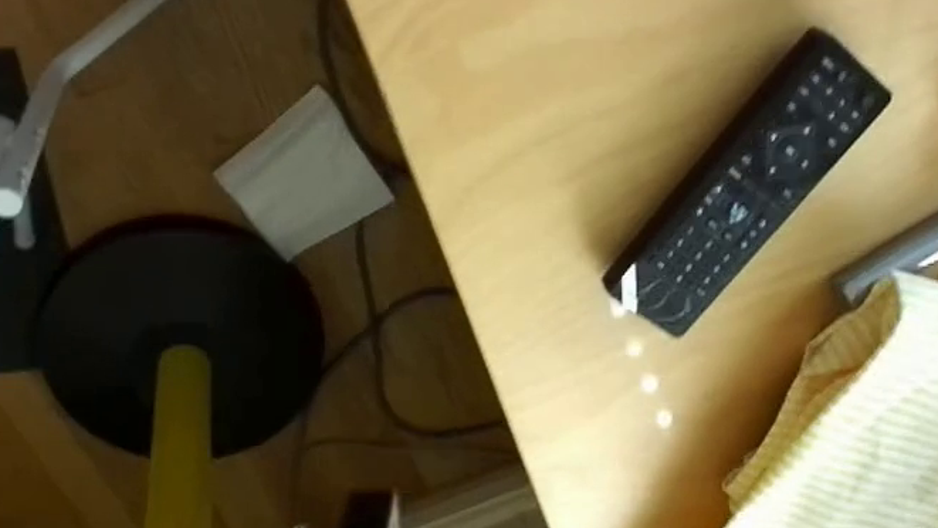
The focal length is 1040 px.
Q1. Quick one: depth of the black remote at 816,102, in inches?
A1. 19.6in

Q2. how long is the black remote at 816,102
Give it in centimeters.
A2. 15.8cm

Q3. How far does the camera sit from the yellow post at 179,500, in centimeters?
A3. 109.7cm

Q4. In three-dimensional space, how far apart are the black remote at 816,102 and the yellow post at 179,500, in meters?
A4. 0.809m

